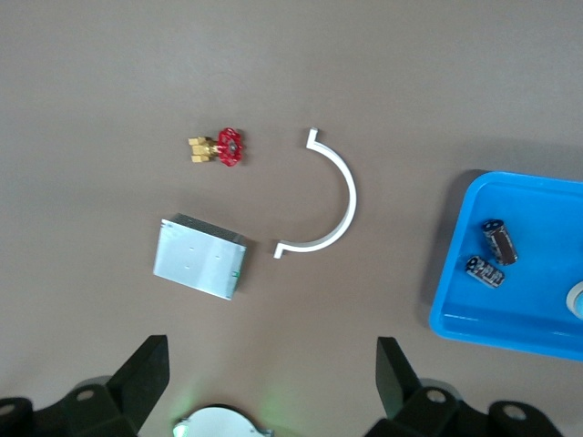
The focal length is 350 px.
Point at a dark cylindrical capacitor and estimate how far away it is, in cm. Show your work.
Position in the image: (495, 231)
Edge pixels: (490, 220), (509, 263)
Apparent size = sqrt((509 - 490)^2 + (263 - 220)^2) = 47 px
Actual size: about 6.6 cm
Depth = focal length * actual size / apparent size = 350 * 6.6 / 47 = 49.1 cm
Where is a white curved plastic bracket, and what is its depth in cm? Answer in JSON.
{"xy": [311, 246], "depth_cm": 52.7}
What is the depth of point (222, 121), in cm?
50.4
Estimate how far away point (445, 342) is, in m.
0.580
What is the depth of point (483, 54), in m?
0.440
